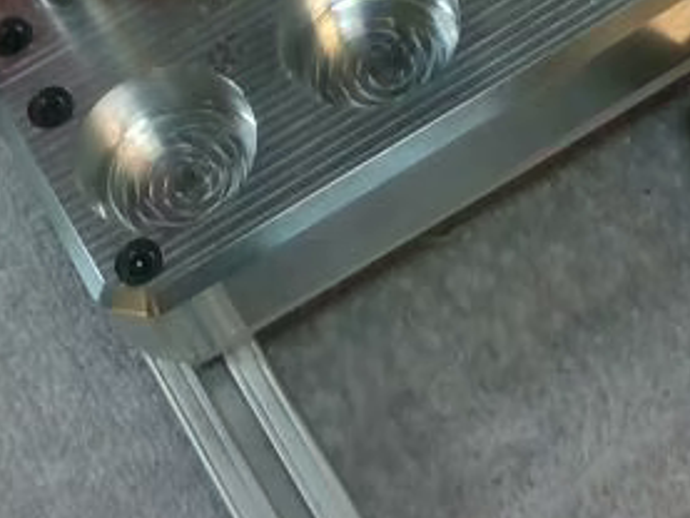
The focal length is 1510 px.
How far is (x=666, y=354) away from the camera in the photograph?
13.85 inches

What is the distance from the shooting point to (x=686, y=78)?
38.0 cm

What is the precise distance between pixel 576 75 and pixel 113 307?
0.368 ft

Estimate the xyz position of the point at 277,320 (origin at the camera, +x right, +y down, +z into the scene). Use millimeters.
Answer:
(-17, 15, 375)

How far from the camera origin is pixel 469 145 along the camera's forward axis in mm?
333

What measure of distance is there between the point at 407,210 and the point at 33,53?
0.302 ft

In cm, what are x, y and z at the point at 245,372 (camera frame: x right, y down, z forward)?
(-2.3, 2.6, 34.5)

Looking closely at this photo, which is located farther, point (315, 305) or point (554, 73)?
point (315, 305)

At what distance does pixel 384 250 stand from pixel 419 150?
3.4 centimetres

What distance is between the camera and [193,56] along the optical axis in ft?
1.124

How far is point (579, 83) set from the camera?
1.098 feet

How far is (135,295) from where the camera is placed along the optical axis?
322 mm

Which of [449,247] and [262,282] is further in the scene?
[449,247]

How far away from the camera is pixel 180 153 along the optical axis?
0.335 m

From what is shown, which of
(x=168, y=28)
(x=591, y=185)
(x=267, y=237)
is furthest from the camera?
(x=591, y=185)

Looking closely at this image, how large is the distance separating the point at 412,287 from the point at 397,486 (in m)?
0.050

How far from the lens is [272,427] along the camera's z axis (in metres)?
0.339

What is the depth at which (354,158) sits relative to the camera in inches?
12.77

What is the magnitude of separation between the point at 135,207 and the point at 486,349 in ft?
0.298

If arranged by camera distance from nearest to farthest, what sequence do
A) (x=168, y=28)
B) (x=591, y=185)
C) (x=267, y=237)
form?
(x=267, y=237) < (x=168, y=28) < (x=591, y=185)

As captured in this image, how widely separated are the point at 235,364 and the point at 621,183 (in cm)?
10.6

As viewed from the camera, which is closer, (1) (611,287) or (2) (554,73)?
(2) (554,73)

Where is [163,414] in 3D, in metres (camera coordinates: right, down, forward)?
(-0.044, 0.038, 0.371)
